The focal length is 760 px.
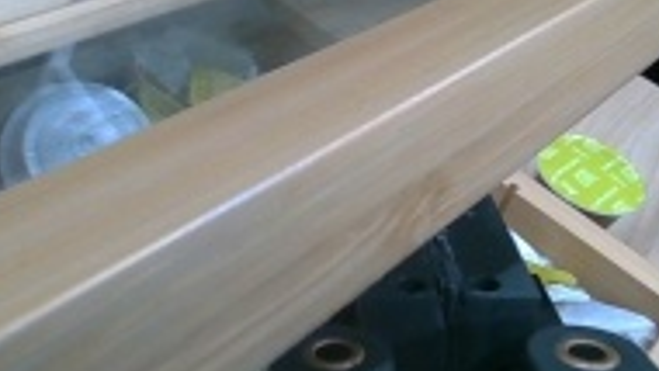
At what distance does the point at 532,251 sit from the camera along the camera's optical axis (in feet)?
0.855

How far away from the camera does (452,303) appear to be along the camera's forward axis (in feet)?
0.259

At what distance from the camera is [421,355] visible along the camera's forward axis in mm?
78

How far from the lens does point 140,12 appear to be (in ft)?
0.942

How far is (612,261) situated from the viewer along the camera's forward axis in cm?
24.8

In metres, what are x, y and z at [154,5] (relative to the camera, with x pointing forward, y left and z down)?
(0.292, 0.068, -0.070)

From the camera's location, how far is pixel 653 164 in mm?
424

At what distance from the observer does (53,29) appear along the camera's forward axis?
266mm

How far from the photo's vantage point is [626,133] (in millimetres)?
441

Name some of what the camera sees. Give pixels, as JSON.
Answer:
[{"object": "lid", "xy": [300, 192]}]
